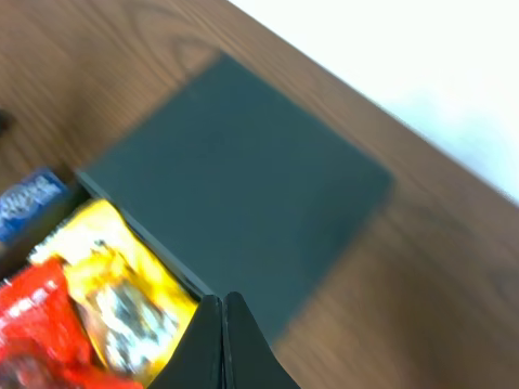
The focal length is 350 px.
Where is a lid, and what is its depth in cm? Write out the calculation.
Location: (247, 193)
Edges: (148, 118), (332, 261)
Span in the image = sqrt((332 - 148)**2 + (261 - 118)**2) = 233 px
Physical span ~ 19.3 cm
Distance = focal length * physical span / span in the image = 350 * 19.3 / 233 = 29.0 cm
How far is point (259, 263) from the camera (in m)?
0.265
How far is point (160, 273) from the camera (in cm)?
29.5
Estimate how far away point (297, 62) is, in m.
0.441
